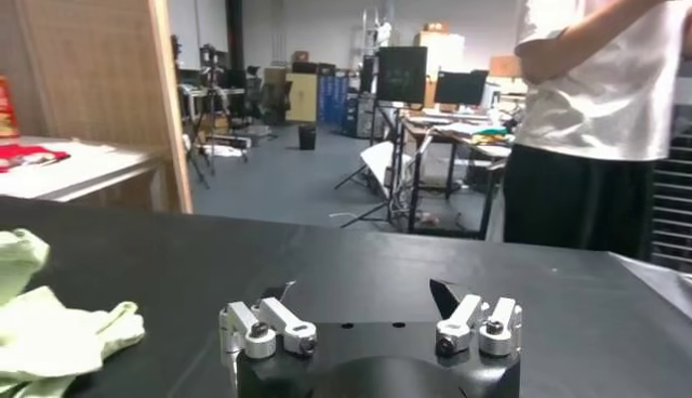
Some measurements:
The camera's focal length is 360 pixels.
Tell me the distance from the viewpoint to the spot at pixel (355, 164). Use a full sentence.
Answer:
The distance from the camera to the spot at pixel (355, 164) comes out to 4.573 meters.
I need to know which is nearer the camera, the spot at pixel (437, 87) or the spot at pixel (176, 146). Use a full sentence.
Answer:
Between the spot at pixel (176, 146) and the spot at pixel (437, 87), the nearer to the camera turns out to be the spot at pixel (176, 146).
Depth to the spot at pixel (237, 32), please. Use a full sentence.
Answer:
The spot at pixel (237, 32) appears at a camera distance of 7.138 meters.
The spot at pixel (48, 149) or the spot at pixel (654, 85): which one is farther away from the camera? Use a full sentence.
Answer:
Of the spot at pixel (48, 149) and the spot at pixel (654, 85), the more remote from the camera is the spot at pixel (48, 149).
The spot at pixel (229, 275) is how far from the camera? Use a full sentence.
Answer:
Seen from the camera, the spot at pixel (229, 275) lies at a depth of 0.481 meters.
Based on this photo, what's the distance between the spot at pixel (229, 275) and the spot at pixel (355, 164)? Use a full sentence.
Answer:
Measured point to point, the spot at pixel (229, 275) and the spot at pixel (355, 164) are 4.145 meters apart.
